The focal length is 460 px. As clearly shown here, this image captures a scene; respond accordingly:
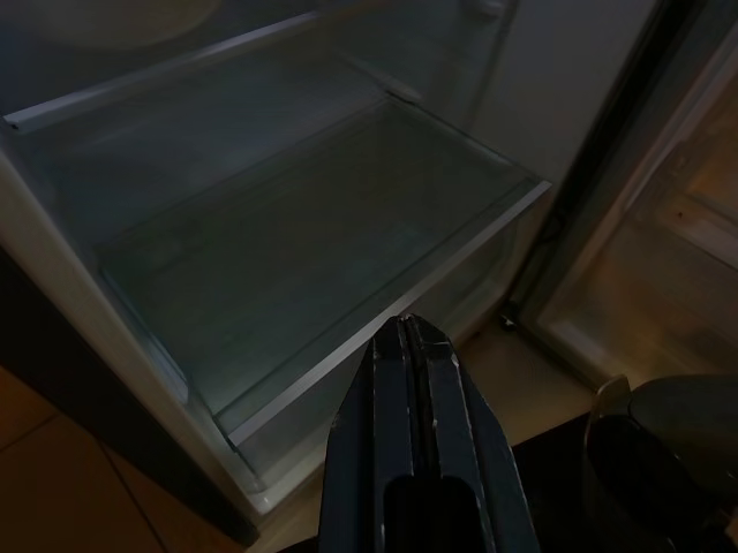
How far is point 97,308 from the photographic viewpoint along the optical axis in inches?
6.74

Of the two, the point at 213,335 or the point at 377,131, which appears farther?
the point at 377,131

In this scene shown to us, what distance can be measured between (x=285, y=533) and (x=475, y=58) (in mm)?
623

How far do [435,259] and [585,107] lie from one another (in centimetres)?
22.5

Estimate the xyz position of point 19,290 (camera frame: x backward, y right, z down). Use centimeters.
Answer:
(-14.1, -11.2, 0.4)

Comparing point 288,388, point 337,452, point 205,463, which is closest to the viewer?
point 337,452

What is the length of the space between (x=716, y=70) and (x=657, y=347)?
0.34 m

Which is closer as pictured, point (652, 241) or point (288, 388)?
point (288, 388)

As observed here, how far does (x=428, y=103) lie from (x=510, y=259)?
0.24 m

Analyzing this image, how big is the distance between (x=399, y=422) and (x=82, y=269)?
139 millimetres

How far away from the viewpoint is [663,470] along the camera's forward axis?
12.24 inches

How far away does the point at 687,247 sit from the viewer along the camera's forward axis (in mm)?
481

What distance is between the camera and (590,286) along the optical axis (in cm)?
59.9

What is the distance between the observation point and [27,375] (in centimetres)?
16.4

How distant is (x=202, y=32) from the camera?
0.859 feet

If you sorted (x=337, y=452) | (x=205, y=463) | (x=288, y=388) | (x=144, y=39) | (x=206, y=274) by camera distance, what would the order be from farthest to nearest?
1. (x=206, y=274)
2. (x=288, y=388)
3. (x=205, y=463)
4. (x=144, y=39)
5. (x=337, y=452)

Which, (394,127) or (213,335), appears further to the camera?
(394,127)

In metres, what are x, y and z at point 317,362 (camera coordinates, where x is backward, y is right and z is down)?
(-0.399, -0.048, 0.073)

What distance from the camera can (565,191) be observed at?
21.71 inches

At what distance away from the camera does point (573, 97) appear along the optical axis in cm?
47.8

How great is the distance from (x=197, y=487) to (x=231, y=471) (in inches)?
1.71

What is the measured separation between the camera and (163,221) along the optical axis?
509mm

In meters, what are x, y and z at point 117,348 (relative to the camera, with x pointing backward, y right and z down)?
(-0.189, -0.107, 0.029)
